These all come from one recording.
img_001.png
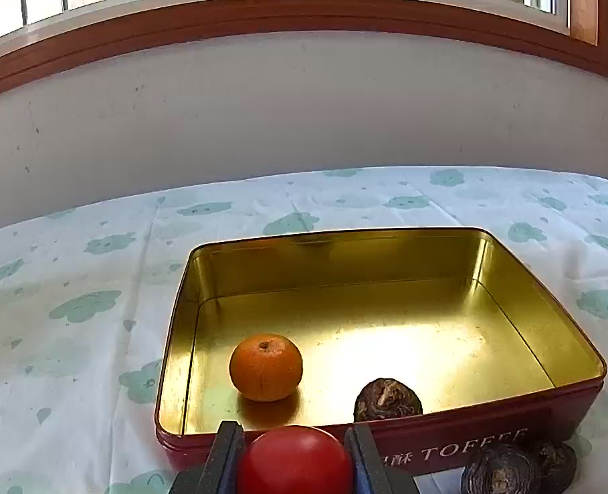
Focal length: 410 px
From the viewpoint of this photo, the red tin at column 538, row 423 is seventeen centimetres away.
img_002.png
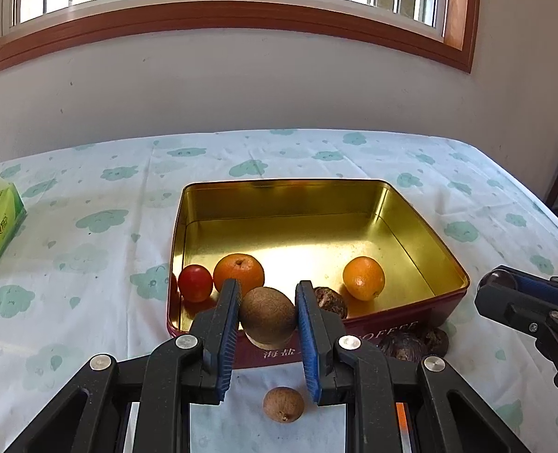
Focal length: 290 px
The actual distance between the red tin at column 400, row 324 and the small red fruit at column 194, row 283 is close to sixteen centimetres.
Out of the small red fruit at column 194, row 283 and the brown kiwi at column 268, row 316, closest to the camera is the brown kiwi.
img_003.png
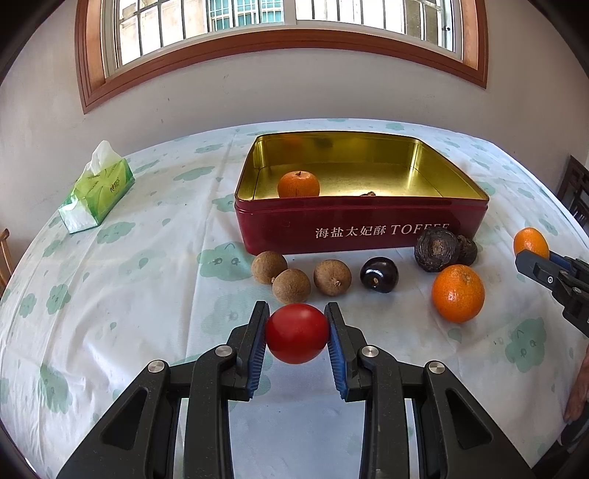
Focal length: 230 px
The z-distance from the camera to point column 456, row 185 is twenty-one centimetres.
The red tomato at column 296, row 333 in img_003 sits ten centimetres from the camera.
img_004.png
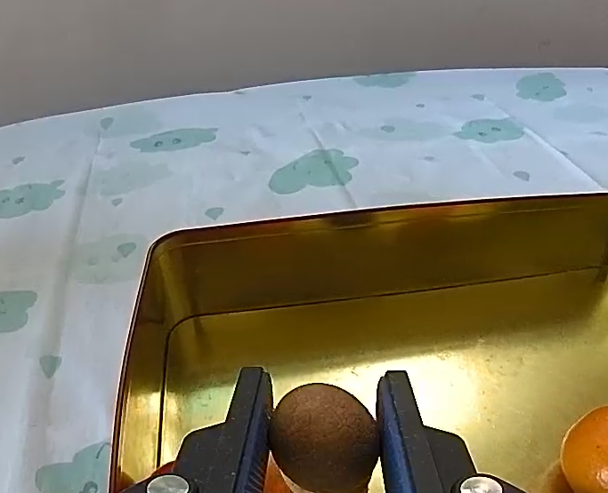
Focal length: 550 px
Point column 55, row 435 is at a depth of twenty centimetres.
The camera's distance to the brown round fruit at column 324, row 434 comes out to eleven centimetres.
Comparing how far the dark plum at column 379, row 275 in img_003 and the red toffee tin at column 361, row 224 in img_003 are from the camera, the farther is the red toffee tin.
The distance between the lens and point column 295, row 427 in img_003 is nine centimetres.
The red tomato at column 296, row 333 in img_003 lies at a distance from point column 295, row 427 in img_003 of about six centimetres.
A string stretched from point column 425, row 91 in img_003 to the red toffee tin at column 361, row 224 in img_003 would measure seventy-eight centimetres.
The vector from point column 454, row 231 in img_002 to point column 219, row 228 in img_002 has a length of thirty-one centimetres.
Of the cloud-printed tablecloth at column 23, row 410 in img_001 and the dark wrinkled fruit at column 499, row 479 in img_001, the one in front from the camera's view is the dark wrinkled fruit.
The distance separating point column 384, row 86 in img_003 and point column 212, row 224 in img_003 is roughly seventy-one centimetres.
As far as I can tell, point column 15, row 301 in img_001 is thirty-four centimetres from the camera.
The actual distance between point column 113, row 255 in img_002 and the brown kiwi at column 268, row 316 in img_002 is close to twenty-two centimetres.
